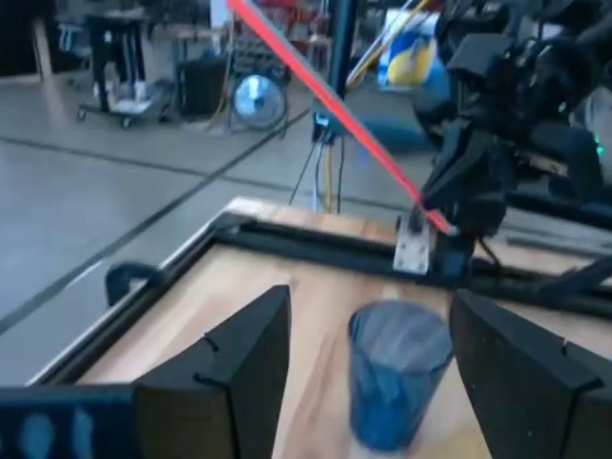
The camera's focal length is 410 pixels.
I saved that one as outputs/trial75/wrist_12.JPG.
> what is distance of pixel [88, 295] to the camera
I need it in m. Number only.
2.0
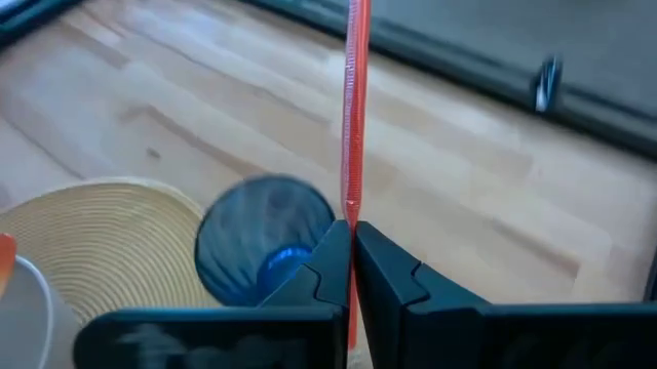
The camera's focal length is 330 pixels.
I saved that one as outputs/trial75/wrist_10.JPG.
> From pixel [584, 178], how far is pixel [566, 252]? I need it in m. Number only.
0.1
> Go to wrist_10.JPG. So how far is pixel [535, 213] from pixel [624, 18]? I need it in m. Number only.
0.3
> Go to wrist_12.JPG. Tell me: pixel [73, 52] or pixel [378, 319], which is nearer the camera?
pixel [378, 319]
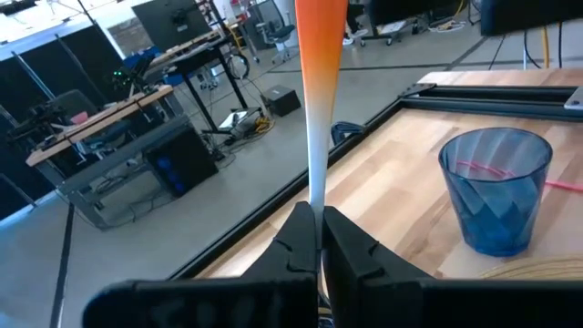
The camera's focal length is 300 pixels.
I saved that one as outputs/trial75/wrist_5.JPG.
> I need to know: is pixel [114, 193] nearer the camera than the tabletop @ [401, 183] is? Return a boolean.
false
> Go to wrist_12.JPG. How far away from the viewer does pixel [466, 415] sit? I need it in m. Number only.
0.4
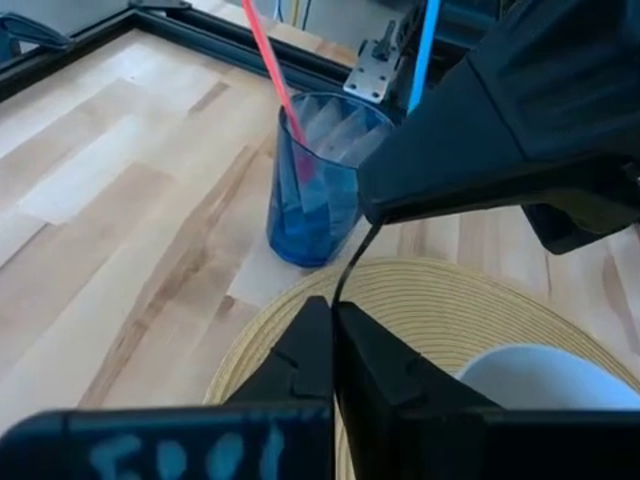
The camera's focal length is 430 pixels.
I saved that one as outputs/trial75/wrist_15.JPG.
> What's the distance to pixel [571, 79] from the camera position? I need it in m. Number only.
0.1
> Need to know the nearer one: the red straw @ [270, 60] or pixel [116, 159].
red straw @ [270, 60]
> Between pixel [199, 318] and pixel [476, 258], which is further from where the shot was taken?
pixel [476, 258]
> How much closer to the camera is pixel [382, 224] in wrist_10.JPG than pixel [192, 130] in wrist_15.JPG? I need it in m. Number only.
0.1
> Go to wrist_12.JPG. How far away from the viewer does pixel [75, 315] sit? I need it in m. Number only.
1.8
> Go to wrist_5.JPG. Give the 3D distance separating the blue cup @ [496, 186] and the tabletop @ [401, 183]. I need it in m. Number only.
0.2
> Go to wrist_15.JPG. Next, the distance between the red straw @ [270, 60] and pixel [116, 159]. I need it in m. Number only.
0.2
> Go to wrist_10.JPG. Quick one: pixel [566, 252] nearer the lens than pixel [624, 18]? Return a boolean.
true
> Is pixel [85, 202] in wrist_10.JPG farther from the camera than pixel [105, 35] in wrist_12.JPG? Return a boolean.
false
